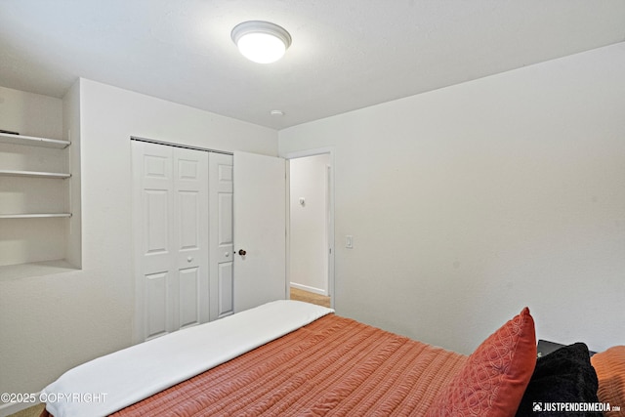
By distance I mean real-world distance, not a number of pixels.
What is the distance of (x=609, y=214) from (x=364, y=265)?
1809mm

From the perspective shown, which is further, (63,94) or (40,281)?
(63,94)

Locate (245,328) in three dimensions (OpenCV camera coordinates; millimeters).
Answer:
(-411, 737, 1794)

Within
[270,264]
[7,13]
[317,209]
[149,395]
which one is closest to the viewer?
[149,395]

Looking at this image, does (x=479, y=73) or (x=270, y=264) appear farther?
(x=270, y=264)

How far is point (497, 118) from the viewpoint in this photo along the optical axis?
7.16ft

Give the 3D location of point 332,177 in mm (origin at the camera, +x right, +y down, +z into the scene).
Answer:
(218, -341, 3188)

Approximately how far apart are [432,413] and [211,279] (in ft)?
8.51

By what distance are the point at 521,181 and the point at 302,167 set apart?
3258 mm

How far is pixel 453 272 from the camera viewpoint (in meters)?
2.38

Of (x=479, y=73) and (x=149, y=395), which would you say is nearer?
(x=149, y=395)

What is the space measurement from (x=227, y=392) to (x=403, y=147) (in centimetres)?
230

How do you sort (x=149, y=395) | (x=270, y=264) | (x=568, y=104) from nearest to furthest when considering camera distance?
(x=149, y=395), (x=568, y=104), (x=270, y=264)

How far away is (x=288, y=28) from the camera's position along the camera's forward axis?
1621 mm

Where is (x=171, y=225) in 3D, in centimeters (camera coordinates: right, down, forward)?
(-135, 16, 279)

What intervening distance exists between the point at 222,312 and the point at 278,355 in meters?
1.92

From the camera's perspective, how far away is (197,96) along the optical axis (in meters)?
2.62

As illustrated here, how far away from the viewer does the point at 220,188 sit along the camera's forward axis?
3203mm

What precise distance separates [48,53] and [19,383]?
223cm

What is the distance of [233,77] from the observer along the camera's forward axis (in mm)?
2240

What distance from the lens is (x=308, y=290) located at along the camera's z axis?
4.86 metres

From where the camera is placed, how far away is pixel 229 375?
134 centimetres

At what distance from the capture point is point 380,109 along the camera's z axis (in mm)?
2832
